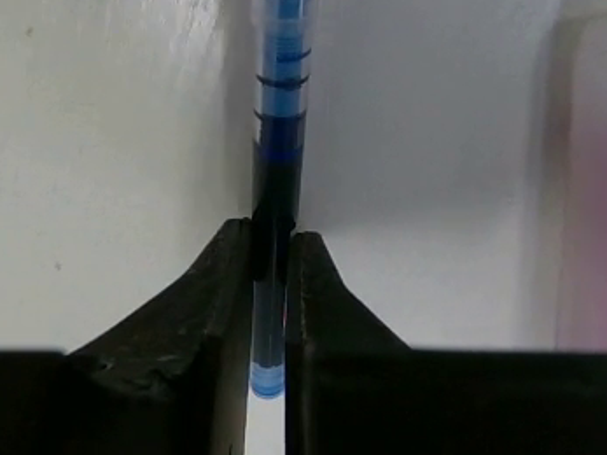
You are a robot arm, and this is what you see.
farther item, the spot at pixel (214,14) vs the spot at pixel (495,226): the spot at pixel (495,226)
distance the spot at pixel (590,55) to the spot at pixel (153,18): 8.5 cm
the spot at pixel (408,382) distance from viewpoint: 3.4 cm
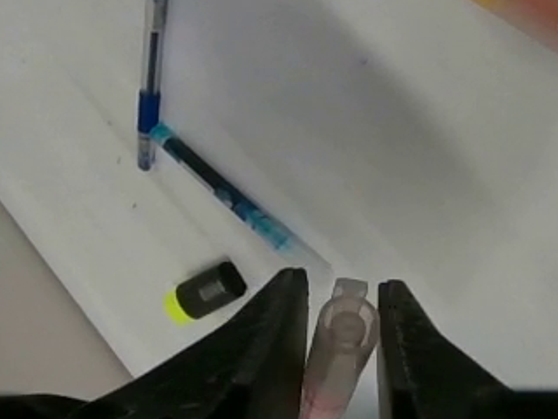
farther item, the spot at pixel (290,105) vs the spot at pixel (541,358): the spot at pixel (290,105)
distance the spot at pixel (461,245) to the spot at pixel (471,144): 4.6 cm
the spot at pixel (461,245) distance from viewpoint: 26.1 cm
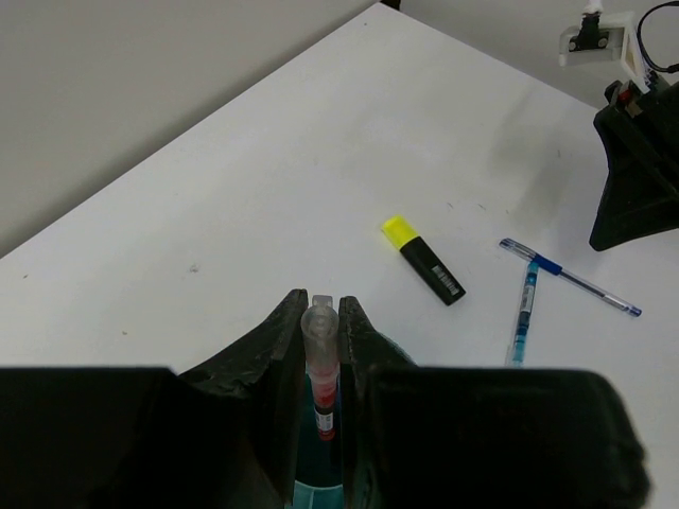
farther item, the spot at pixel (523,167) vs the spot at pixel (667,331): the spot at pixel (523,167)
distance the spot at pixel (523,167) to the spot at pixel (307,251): 29.1 cm
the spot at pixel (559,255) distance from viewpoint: 44.3 cm
